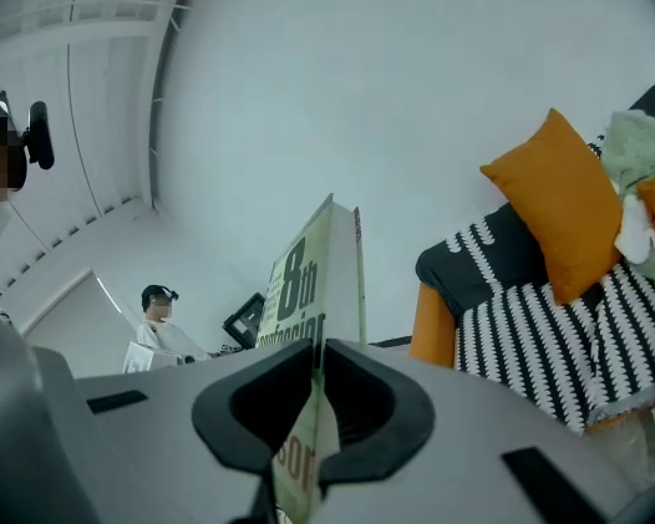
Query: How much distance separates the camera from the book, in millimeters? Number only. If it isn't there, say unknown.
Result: 138
